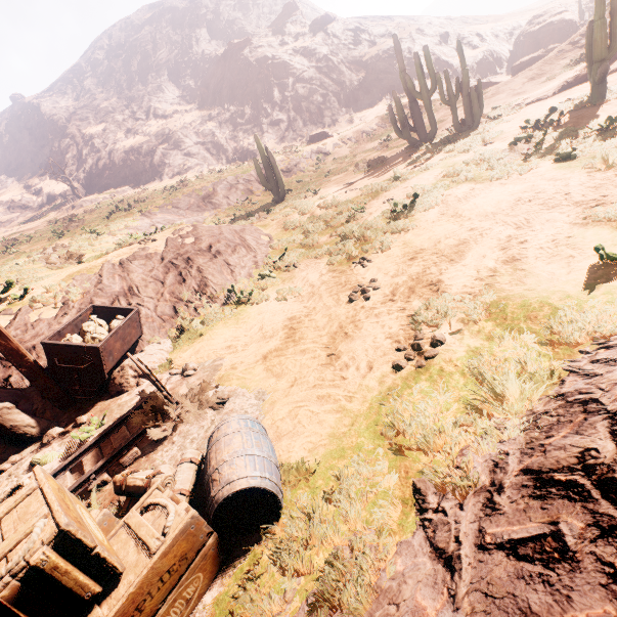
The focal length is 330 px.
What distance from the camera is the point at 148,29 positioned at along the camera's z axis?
70.0 m

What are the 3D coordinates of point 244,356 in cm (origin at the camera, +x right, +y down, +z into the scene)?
(-117, 87, 594)

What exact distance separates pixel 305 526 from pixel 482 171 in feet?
35.6

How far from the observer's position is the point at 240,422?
136 inches

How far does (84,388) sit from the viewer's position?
6129 millimetres

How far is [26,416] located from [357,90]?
50.9 meters

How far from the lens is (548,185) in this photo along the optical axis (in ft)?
23.7

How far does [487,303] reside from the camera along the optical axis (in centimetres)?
461

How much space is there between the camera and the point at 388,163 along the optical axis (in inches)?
728

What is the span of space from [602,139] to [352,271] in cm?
710

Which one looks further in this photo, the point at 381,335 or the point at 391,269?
the point at 391,269

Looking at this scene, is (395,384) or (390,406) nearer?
(390,406)

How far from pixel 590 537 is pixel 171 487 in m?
3.27

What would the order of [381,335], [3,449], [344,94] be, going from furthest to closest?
1. [344,94]
2. [3,449]
3. [381,335]

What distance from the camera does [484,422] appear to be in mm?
2669

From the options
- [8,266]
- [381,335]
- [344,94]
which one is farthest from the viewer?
[344,94]

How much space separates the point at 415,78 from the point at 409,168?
3675 cm

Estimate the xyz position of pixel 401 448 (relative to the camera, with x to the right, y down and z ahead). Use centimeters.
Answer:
(86, 130, 305)

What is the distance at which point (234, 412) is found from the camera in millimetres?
4435

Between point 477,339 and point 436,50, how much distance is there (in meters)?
53.1

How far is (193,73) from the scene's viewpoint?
6372cm

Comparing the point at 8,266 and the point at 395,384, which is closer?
the point at 395,384

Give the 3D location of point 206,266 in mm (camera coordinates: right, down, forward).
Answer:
(-3009, -1230, 9550)
